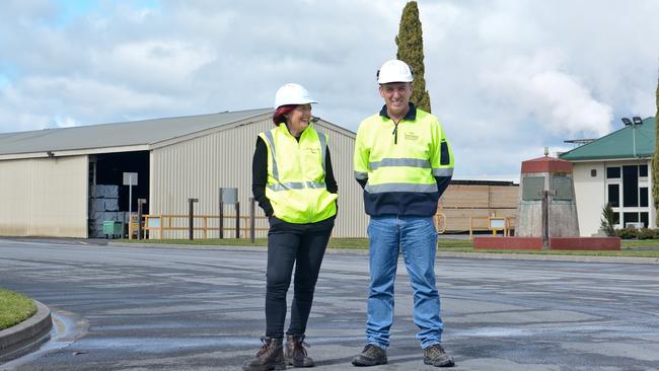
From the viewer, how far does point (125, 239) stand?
42969 mm

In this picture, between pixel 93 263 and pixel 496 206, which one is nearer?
pixel 93 263

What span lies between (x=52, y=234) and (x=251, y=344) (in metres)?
41.9

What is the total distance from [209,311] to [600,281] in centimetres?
794

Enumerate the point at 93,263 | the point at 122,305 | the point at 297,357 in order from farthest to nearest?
the point at 93,263, the point at 122,305, the point at 297,357

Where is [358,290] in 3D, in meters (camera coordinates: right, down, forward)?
(0.40, 1.47, 14.90)

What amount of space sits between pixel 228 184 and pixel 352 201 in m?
7.90

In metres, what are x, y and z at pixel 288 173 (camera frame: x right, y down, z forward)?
(-0.28, -0.08, 7.40)

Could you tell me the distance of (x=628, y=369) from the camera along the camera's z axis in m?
7.10

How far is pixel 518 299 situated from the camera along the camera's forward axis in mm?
13211

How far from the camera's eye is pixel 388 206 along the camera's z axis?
24.5 feet

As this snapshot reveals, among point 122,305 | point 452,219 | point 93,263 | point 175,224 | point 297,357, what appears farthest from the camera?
point 452,219

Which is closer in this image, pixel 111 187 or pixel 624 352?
pixel 624 352

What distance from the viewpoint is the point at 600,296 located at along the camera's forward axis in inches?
541

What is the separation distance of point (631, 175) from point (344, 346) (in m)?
42.6

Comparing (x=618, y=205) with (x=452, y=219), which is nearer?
(x=618, y=205)

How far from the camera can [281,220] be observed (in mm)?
7312

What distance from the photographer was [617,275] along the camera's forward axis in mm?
19188

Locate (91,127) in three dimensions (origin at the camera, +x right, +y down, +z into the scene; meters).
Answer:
(-13.72, -3.36, 61.53)

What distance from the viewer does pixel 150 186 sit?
45.1 meters

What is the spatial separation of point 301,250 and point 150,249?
2560 cm

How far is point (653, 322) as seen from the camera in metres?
10.3

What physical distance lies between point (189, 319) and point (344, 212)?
42367 millimetres
